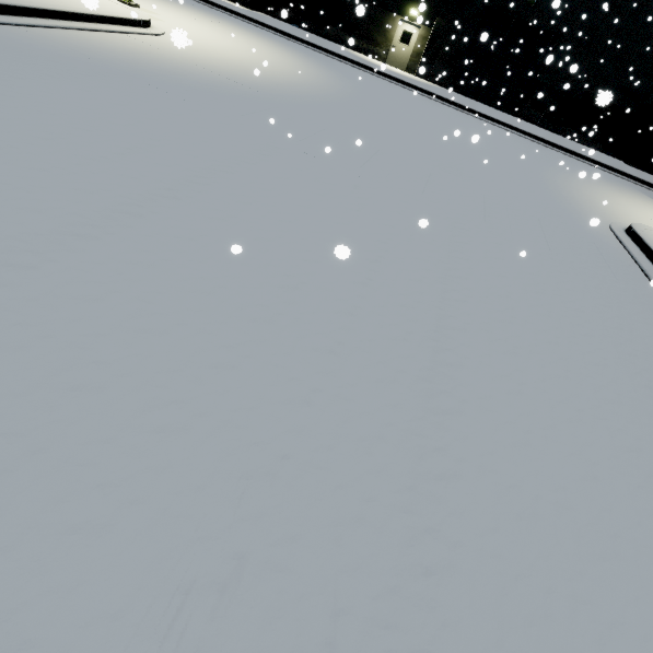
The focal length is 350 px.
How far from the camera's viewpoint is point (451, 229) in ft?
20.7

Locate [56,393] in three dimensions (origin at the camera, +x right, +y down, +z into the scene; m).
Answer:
(-1.75, 0.43, 2.26)

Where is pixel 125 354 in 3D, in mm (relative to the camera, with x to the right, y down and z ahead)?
(-1499, 213, 2598)

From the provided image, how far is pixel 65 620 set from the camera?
1564mm

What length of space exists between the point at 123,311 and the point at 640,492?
474 cm

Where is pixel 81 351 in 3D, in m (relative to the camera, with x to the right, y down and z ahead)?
(-1.76, 0.18, 2.51)

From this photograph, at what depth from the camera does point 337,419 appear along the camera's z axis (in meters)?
2.74

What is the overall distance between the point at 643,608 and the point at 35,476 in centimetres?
392

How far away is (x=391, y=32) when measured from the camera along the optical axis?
23564 mm

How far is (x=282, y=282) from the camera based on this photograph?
148 inches

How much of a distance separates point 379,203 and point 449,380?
12.6 ft

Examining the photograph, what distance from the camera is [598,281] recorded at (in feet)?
21.6

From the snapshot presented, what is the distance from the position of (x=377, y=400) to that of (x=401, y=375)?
437 mm

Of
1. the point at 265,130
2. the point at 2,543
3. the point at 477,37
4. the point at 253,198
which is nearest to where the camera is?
the point at 2,543

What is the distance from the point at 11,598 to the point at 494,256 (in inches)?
261

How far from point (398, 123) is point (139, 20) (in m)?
8.47

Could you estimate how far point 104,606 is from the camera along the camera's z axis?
1628 millimetres

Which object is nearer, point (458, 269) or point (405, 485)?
point (405, 485)

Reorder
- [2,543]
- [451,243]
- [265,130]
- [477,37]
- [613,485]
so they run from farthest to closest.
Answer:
[477,37] → [265,130] → [451,243] → [613,485] → [2,543]

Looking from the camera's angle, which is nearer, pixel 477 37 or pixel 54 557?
pixel 54 557

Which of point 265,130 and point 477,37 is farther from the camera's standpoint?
point 477,37

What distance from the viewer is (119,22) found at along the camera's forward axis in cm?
988

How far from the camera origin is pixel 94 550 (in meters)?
1.76
